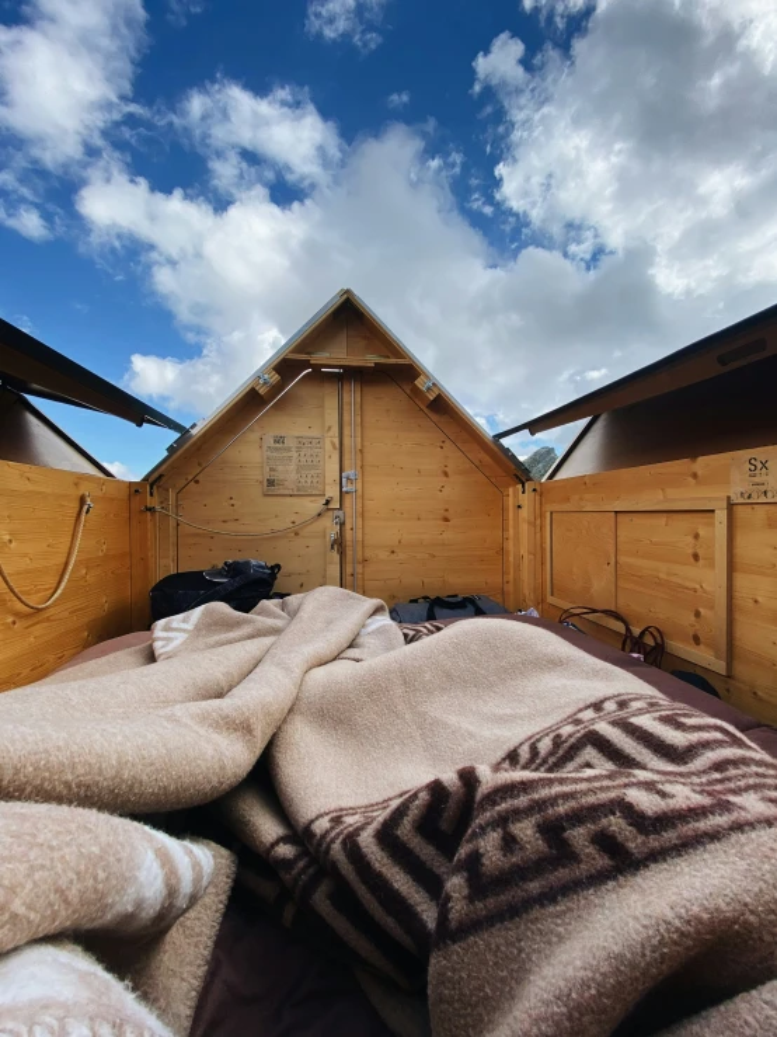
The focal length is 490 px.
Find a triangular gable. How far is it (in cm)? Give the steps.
Pixel: (347, 355)
Opposite edges: (167, 448), (526, 470)
Size in pixels = √((526 − 167)² + (470 − 448)²) = 360 px
Actual size ≈ 187.9 cm
Distance from the camera = focal length × actual size ÷ size in pixels = 490 × 187.9 ÷ 360 = 255.8 cm
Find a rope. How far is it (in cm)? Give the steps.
Pixel: (244, 535)
Opposite edges: (146, 510), (320, 517)
Size in pixels = √((320 − 146)² + (517 − 510)²) = 174 px
Actual size ≈ 92.3 cm
Distance from the camera = focal length × actual size ÷ size in pixels = 490 × 92.3 ÷ 174 = 259.9 cm
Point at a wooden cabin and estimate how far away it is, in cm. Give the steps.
Pixel: (342, 473)
Opposite edges: (169, 453), (516, 496)
Size in pixels = √((516 − 169)² + (496 − 453)²) = 350 px
Actual size ≈ 189.7 cm
Distance from the camera = focal length × actual size ÷ size in pixels = 490 × 189.7 ÷ 350 = 265.6 cm
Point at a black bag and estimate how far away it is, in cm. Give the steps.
Pixel: (215, 588)
Opposite edges: (152, 599), (276, 576)
Size in pixels = √((276 − 152)² + (599 − 576)²) = 126 px
Actual size ≈ 55.5 cm
Distance from the camera = focal length × actual size ÷ size in pixels = 490 × 55.5 ÷ 126 = 215.8 cm
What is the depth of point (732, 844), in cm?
65.4
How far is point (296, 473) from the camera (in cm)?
264.5
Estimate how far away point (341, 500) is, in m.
2.680
